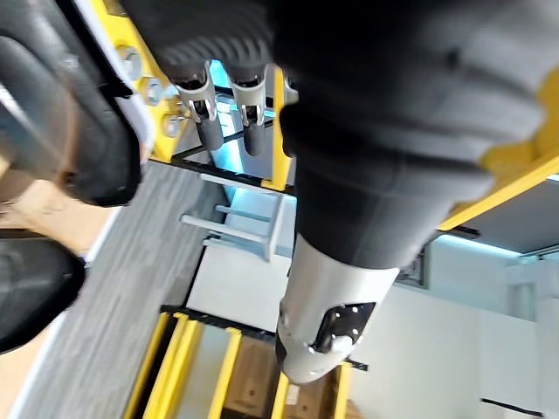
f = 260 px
<question>Which is the more faraway one, the spot at pixel (362, 115) or the spot at pixel (316, 300)? Return JSON.</question>
<answer>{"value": "spot at pixel (316, 300)"}</answer>
<question>Which is the more faraway one, the spot at pixel (196, 74) or the spot at pixel (295, 172)? Return JSON.</question>
<answer>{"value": "spot at pixel (196, 74)"}</answer>
<question>Let me know the depth of the spot at pixel (342, 220). (in cm) Return JSON.</question>
<answer>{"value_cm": 6.7}</answer>
<question>distance camera the spot at pixel (395, 239)
(in cm) Return JSON.</question>
<answer>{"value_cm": 6.8}</answer>
<question>Give me the depth of the spot at pixel (399, 216). (in cm) Return JSON.</question>
<answer>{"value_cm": 6.3}</answer>
